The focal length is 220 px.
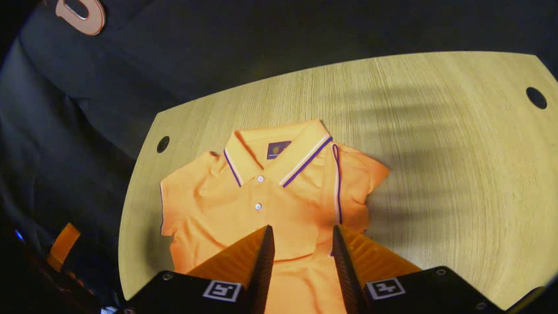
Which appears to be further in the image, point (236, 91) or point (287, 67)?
point (236, 91)

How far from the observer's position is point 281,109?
14.42 inches

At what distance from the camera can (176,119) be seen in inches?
20.42

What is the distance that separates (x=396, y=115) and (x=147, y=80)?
0.592 m

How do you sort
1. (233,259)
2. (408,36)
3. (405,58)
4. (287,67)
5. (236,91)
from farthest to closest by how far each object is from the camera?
(236,91) → (287,67) → (405,58) → (408,36) → (233,259)

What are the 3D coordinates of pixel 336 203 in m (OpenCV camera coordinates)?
(0.065, 0.062, 0.233)

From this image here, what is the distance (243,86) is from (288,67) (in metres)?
0.121

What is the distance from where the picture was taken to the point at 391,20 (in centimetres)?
23.4

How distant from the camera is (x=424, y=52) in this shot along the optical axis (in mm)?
283

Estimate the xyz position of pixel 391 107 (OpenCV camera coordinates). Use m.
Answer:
(0.168, -0.082, 0.273)

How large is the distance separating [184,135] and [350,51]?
1.355 ft

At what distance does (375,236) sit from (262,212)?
0.153m

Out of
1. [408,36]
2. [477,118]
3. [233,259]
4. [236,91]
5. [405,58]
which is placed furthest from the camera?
[236,91]

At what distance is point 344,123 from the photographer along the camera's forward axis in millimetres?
298

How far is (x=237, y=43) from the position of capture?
0.337 metres

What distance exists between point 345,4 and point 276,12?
0.109 metres

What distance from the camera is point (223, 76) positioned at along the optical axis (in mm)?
437

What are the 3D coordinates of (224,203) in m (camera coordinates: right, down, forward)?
(-0.086, 0.083, 0.316)

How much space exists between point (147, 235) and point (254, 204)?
0.958ft

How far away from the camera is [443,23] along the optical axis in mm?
199

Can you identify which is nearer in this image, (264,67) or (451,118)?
(451,118)

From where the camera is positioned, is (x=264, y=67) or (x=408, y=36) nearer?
(x=408, y=36)

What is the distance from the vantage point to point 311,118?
329 mm
